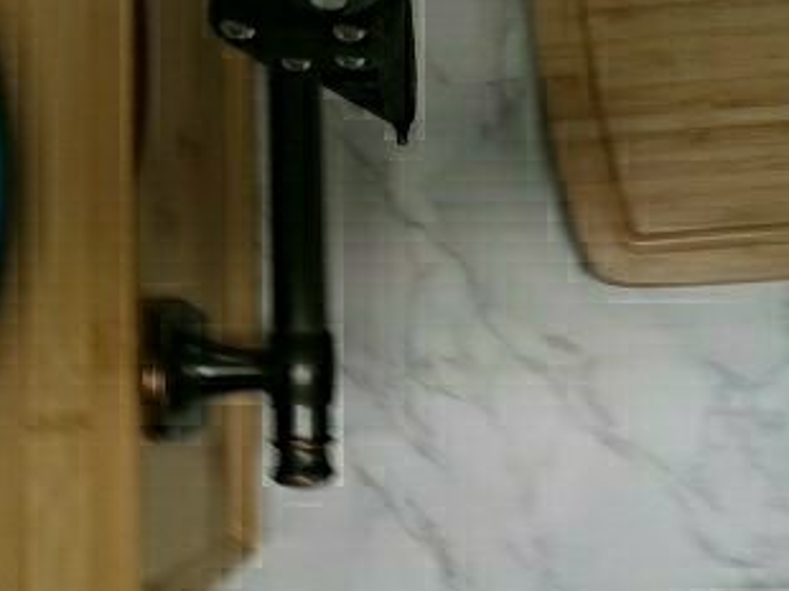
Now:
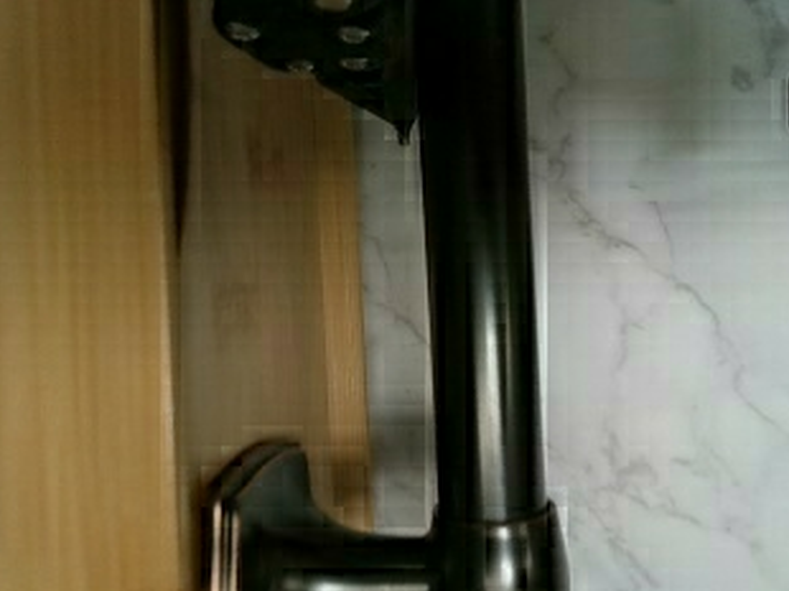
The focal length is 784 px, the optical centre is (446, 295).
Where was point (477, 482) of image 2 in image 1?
[289, 313]
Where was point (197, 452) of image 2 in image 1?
[145, 276]
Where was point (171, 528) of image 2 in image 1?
[131, 294]
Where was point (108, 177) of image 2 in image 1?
[114, 139]
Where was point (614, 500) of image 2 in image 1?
[407, 382]
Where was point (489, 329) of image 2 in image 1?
[300, 236]
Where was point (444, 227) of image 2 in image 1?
[280, 185]
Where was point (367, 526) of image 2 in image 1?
[249, 393]
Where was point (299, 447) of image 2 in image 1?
[201, 311]
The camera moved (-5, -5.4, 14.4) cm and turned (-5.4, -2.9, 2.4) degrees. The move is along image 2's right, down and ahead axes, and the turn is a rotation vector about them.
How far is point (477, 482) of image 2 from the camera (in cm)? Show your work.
Same point in image 1: (289, 313)
Lens distortion: small
Corrected for the turn = (289, 313) rotated by (5.4, 2.9, -2.4) degrees = (329, 245)
Disparity in y = 245 - 482 = -237 px
Pixels from centre = 245 - 295 = -50 px
Depth = (focal length × move down - pixels from centre × move ahead) / disparity = (784 × (-5.4) - (-50) × 14.4) / (-237) = (-4233.6 - (-720)) / (-237) = -3513.6 / (-237) = 14.8 cm
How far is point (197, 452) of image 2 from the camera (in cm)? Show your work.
Same point in image 1: (145, 276)
Lens distortion: small
Corrected for the turn = (145, 276) rotated by (5.4, 2.9, -2.4) degrees = (186, 214)
Disparity in y = 214 - 452 = -238 px
Pixels from centre = 214 - 295 = -81 px
Depth = (focal length × move down - pixels from centre × move ahead) / disparity = (784 × (-5.4) - (-81) × 14.4) / (-238) = (-4233.6 - (-1166.4)) / (-238) = -3067.2 / (-238) = 12.9 cm
